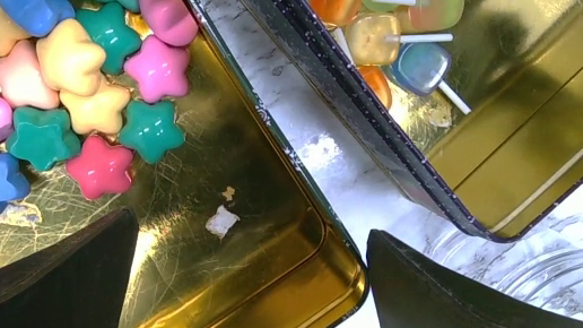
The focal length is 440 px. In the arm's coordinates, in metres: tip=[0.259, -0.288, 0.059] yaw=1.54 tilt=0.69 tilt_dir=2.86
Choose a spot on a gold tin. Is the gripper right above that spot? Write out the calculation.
Gold tin: at (220, 309)
Spot straight below the gripper: (231, 211)
Gap right in the picture ~ -0.007 m
Gap up in the picture ~ -0.043 m
Picture right, in the arm's axes = (cos(yaw), sin(yaw)) = (cos(1.54), sin(1.54)) = (0.031, 1.000)
Picture up, in the arm's axes = (-sin(yaw), cos(yaw)) = (-1.000, 0.031)
Move = gap right * picture right + gap up * picture up = -0.007 * (0.031, 1.000) + (-0.043) * (-1.000, 0.031) = (0.043, -0.008) m
New position = tip + move = (0.259, -0.288) + (0.043, -0.008) = (0.302, -0.296) m
Distance to move = sqrt(0.043**2 + (-0.008)**2) = 0.044 m
Lined up (within 0.02 m)? 0.044 >= 0.02, so no
